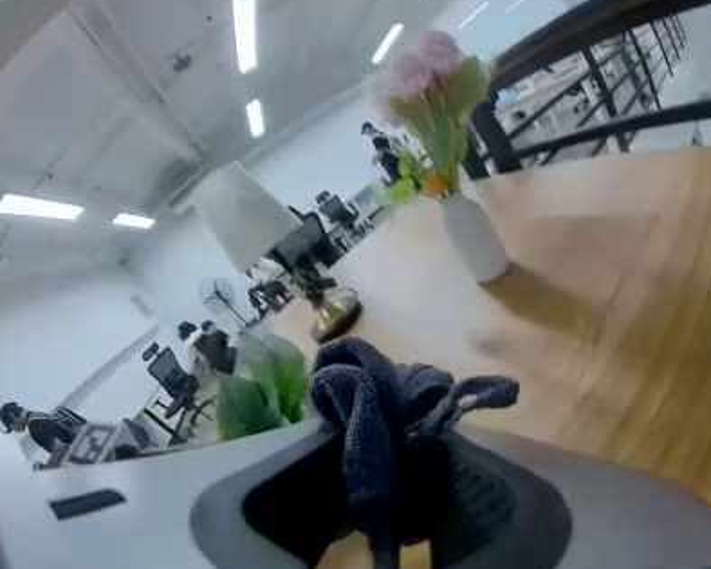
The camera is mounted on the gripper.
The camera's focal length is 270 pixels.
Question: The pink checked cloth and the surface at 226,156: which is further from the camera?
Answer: This image doesn't seem to have a pink checked cloth in it.

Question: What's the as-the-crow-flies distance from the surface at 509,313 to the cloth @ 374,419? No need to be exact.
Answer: Approximately 25 cm.

